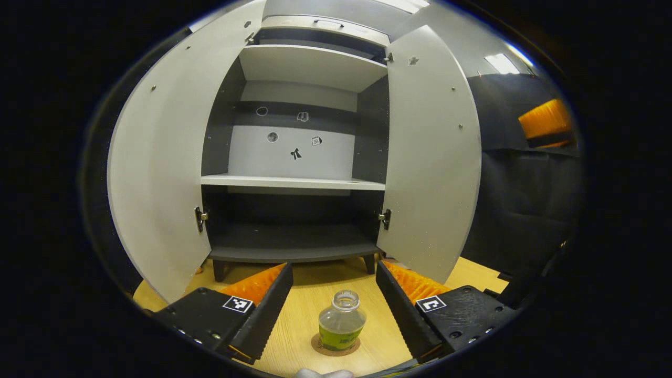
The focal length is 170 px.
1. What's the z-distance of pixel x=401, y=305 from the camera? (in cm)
Approximately 7.7 centimetres.
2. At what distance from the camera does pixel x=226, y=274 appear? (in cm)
I'd say 37.3 centimetres.
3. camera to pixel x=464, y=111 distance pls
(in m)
Looks like 0.198 metres.
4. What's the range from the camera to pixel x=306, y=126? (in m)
About 0.583 metres from the camera.
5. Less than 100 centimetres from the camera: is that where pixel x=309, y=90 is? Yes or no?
yes
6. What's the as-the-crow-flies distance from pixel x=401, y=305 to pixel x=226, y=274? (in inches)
~20.8 inches
